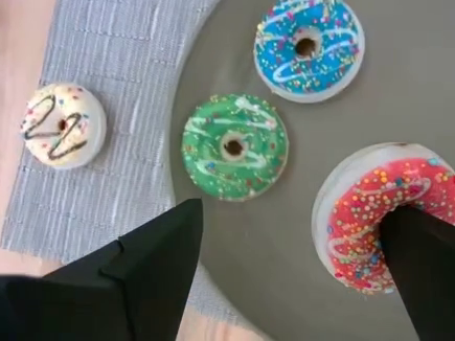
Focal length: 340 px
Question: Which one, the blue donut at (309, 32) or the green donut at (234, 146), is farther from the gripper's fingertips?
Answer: The blue donut.

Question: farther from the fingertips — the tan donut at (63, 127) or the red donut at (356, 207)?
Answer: The tan donut.

